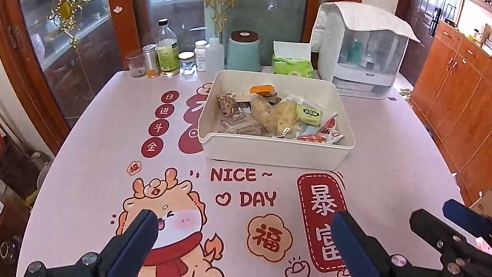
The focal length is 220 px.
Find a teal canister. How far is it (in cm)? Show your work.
Location: (243, 49)
Edge pixels: (227, 51), (259, 51)
Span in pixels = 259 - 227 = 32 px
Physical span ≈ 9.8 cm
Depth = focal length · physical span / span in pixels = 220 · 9.8 / 32 = 67.4 cm
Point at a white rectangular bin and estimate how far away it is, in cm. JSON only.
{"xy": [272, 154], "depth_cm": 43.6}
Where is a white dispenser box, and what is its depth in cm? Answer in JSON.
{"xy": [363, 53], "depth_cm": 55.5}
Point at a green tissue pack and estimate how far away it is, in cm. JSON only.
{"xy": [292, 62], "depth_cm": 65.8}
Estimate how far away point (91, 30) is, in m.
0.664
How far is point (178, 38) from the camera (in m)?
0.705
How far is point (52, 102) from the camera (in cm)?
87.9
